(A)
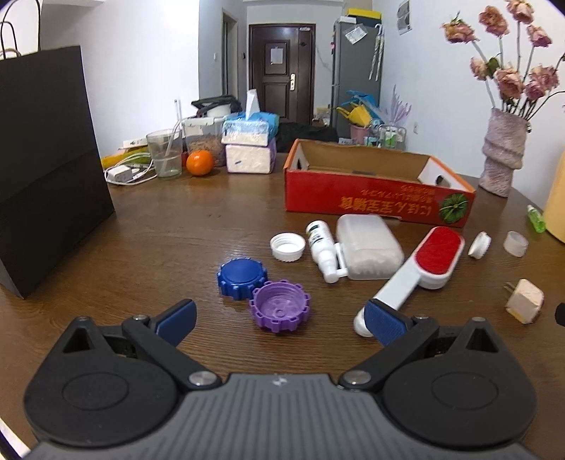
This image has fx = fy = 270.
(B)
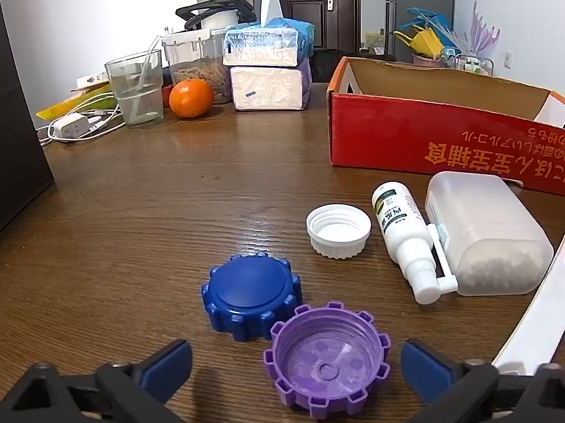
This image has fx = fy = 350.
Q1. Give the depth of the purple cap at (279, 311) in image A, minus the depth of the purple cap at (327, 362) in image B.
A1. 8.8 cm

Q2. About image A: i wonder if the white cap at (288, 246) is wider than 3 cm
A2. Yes

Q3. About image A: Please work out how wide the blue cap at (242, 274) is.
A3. 5.2 cm

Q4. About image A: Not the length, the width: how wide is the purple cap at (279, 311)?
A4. 5.3 cm

